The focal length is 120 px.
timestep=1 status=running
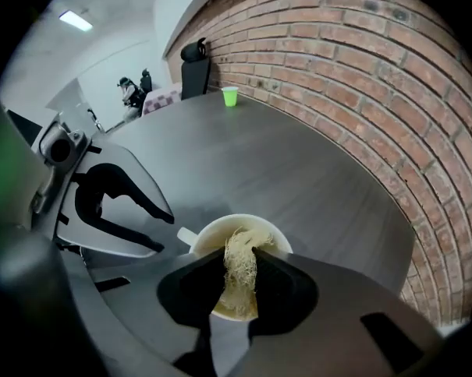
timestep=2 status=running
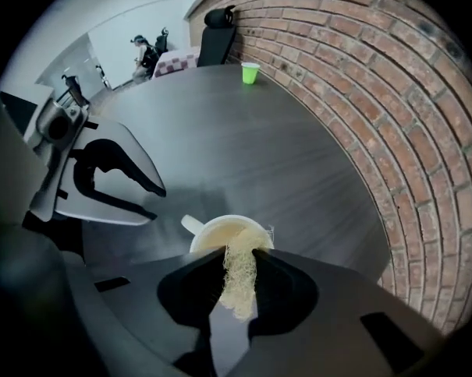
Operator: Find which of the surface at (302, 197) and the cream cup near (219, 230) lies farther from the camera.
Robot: The surface at (302, 197) sits farther back.
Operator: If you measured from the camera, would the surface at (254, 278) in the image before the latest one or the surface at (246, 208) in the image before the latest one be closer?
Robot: It's the surface at (254, 278) in the image before the latest one.
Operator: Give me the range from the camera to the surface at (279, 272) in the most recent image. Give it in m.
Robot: Maybe 0.063 m.
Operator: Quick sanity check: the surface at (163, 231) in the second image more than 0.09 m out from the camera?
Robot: Yes.
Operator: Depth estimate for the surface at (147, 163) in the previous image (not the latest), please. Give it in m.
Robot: Approximately 0.295 m.
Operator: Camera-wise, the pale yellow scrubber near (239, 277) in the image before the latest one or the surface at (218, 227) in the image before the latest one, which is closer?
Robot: The closer one is the pale yellow scrubber near (239, 277) in the image before the latest one.
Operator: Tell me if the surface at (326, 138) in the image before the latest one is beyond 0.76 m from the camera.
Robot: No.
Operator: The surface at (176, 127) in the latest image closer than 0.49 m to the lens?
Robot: Yes.
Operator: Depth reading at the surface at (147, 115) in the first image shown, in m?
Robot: Approximately 0.543 m.
